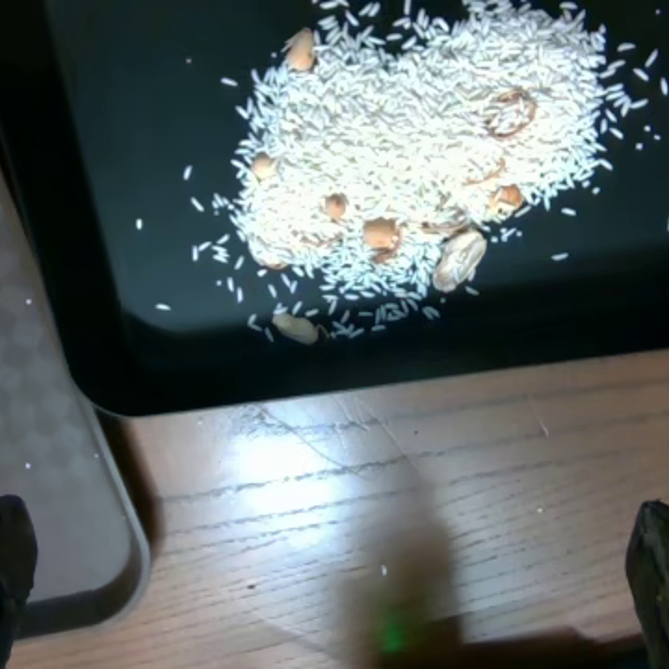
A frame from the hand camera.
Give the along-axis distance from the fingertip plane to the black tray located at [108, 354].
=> 0.161 m.
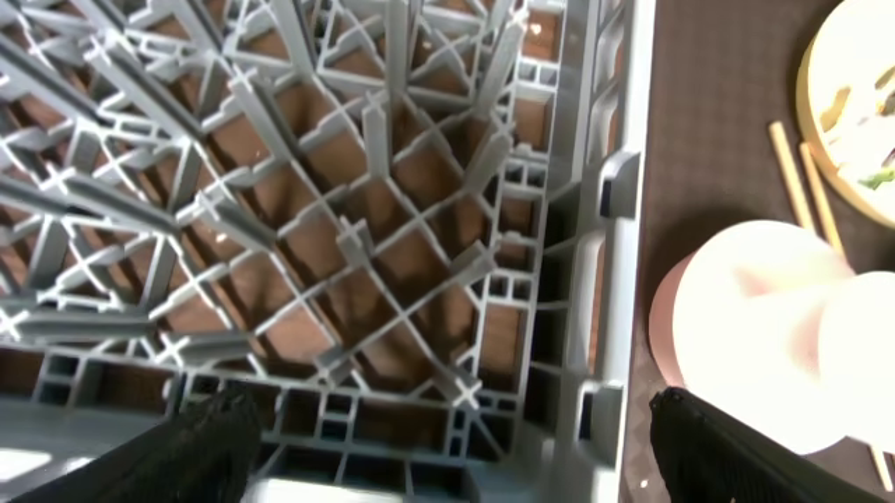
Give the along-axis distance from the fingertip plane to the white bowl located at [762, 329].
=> 0.109 m.
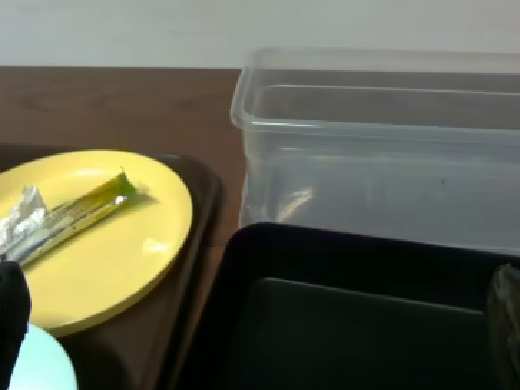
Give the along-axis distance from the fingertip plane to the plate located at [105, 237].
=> 0.208 m.
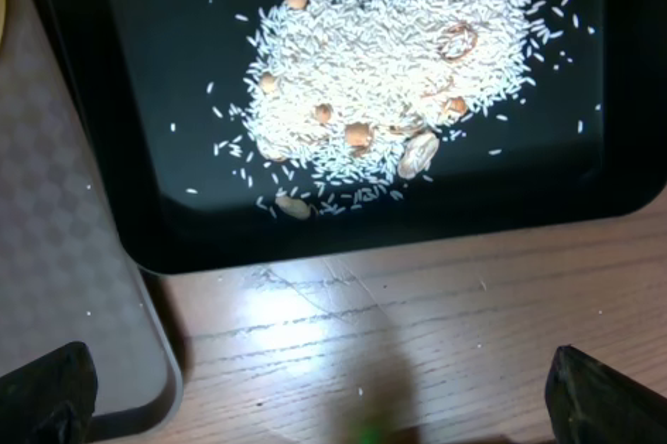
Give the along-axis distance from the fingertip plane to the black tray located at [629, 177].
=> 0.148 m.
